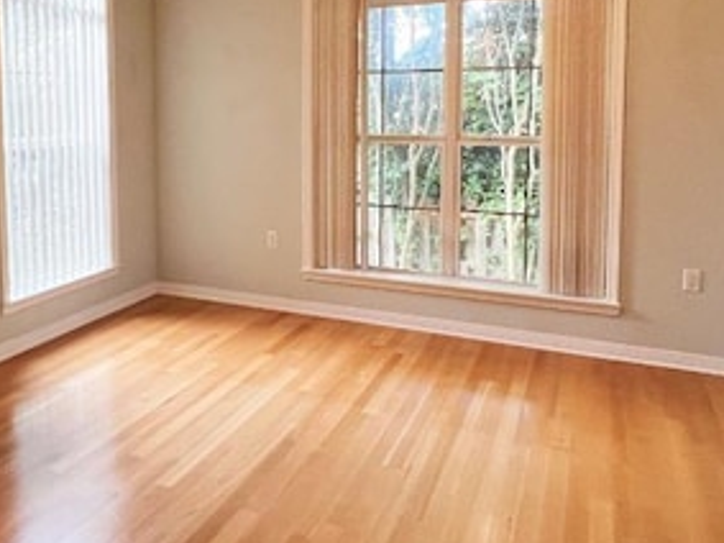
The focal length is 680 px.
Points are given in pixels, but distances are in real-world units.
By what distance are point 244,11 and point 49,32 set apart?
1203 mm

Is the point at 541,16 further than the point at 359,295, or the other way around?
the point at 359,295

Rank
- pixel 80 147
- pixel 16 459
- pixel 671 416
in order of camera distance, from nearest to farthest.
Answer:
pixel 16 459 < pixel 671 416 < pixel 80 147

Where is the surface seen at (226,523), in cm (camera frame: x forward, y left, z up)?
(231, 45, -77)

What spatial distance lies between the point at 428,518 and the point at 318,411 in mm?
802

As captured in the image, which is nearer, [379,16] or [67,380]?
[67,380]

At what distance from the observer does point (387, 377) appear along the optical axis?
347 centimetres

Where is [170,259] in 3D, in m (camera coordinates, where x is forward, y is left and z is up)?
(4.68, 1.35, 0.10)

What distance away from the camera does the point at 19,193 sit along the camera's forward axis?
3443 millimetres

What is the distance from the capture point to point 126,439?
2.76 meters

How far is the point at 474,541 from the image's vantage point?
2318mm

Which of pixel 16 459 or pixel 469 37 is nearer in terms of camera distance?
pixel 16 459

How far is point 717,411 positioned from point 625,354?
1.92 feet

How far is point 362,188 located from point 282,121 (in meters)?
0.65

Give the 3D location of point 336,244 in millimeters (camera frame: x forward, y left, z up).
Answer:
(4263, 181, 196)

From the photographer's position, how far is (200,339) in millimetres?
3870

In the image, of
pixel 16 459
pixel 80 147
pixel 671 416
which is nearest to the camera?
pixel 16 459

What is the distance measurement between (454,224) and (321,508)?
2057 millimetres

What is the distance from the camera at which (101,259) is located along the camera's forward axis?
4165 mm

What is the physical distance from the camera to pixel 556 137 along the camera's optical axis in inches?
145

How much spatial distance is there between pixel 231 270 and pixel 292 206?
641 mm

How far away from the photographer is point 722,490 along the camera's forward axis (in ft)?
8.80

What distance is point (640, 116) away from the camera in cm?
351
